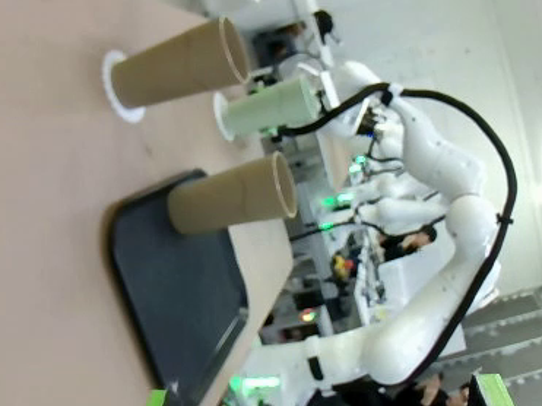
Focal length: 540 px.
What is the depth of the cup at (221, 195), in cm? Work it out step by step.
Physical span: about 17.2 cm
Opposite edges: (168, 205), (294, 183)
Apparent span = sqrt((294 - 168)^2 + (205 - 183)^2) = 128 px
Distance = focal length * physical span / apparent span = 540 * 17.2 / 128 = 72.6 cm
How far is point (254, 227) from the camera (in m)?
1.061
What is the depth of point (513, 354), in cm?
444.0
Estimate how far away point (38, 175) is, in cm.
46.3
